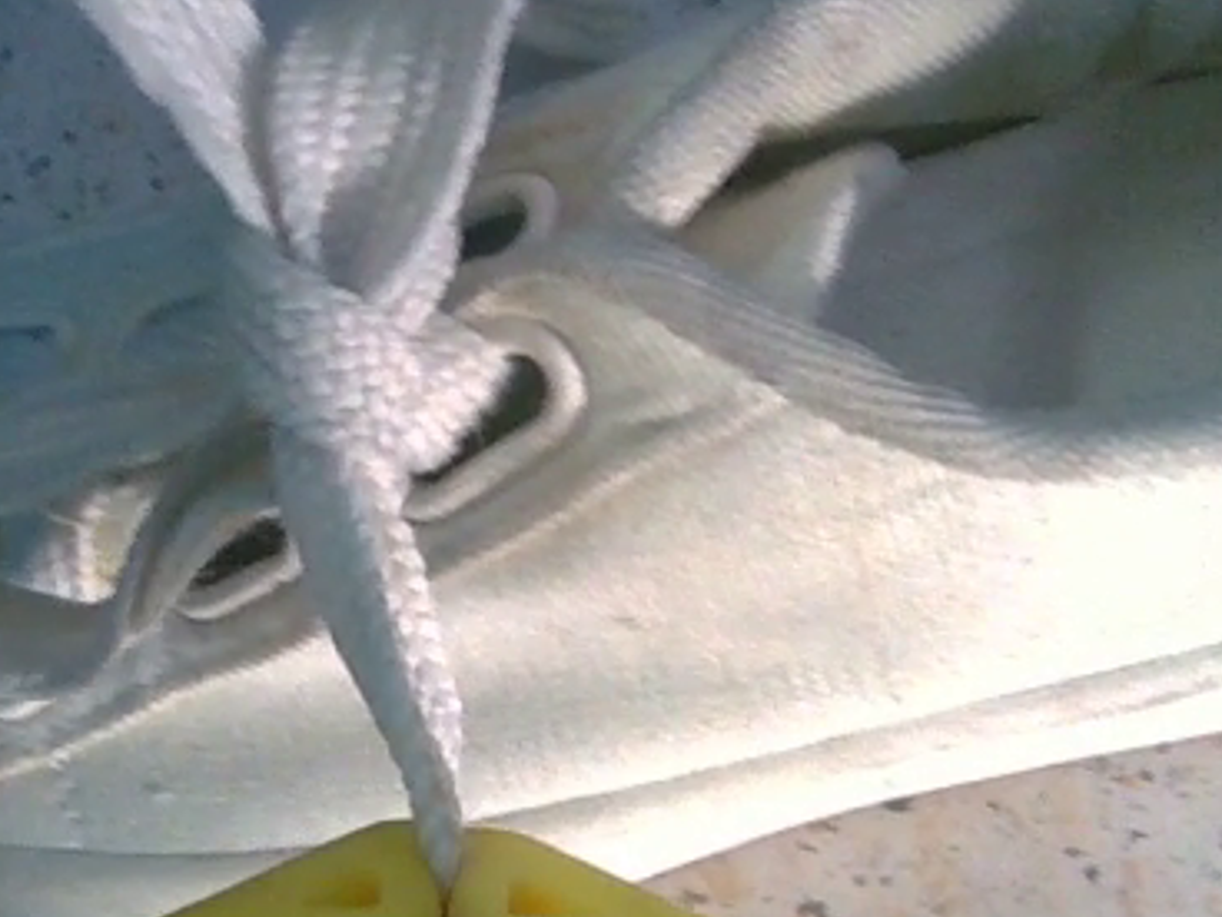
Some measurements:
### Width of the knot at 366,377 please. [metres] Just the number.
0.012

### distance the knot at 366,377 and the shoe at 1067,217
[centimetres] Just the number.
9.9

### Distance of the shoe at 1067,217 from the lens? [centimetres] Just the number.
15.1

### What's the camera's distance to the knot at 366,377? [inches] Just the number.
3.8

